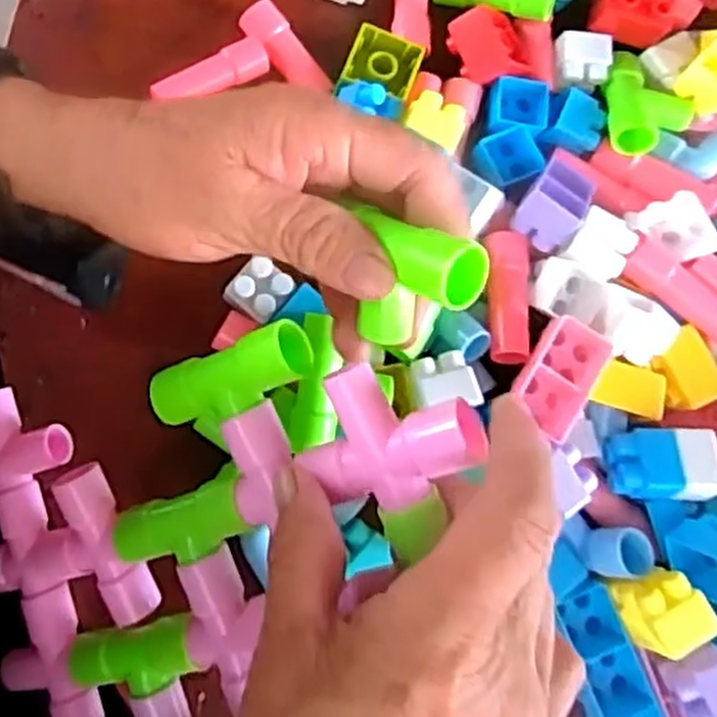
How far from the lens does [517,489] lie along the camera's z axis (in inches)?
8.28

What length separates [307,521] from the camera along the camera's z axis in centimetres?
23.4

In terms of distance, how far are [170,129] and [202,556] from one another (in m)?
0.145

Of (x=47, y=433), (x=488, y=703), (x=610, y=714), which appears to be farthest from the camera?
(x=610, y=714)

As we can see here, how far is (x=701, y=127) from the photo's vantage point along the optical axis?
1.296 feet

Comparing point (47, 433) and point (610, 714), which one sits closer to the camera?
point (47, 433)

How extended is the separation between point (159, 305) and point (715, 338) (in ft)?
0.782

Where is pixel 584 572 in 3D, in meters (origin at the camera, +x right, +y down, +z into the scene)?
(0.087, 0.082, 0.354)

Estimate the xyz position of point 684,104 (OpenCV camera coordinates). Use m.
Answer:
(0.150, -0.121, 0.383)

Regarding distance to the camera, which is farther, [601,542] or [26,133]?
[601,542]

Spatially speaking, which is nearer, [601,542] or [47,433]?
[47,433]

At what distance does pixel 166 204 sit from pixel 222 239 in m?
0.019

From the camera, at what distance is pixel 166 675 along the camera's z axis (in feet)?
0.960

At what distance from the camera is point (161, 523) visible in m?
0.285

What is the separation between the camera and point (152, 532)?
0.938 feet

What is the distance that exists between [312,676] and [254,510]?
0.067 metres

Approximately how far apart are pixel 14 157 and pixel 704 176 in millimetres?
310

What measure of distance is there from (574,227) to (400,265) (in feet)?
0.470

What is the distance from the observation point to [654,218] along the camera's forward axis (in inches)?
14.23

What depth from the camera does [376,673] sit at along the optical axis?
19.6 centimetres

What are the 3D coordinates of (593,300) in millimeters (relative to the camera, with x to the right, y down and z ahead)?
(98, -28, 359)

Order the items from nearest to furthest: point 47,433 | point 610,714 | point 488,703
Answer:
point 488,703 < point 47,433 < point 610,714

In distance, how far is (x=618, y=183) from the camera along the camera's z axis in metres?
0.380
